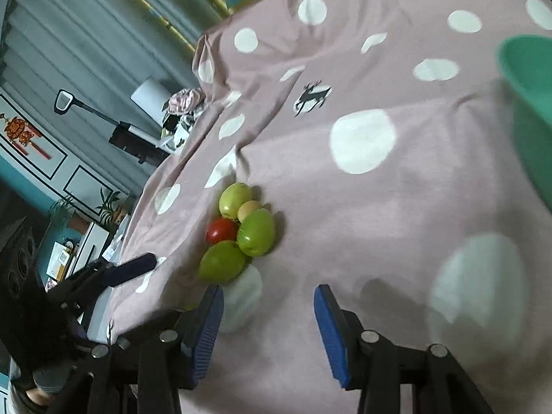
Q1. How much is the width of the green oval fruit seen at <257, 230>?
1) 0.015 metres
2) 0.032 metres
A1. 2)

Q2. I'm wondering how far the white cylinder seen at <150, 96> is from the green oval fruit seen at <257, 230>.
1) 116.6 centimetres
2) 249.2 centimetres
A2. 1)

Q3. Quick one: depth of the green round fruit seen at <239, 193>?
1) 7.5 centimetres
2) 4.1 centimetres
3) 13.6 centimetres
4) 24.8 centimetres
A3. 4)

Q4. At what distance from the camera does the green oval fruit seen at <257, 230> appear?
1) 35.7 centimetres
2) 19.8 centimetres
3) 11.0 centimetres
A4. 2)

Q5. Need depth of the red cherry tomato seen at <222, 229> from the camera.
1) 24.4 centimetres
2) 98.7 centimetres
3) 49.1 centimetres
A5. 1)

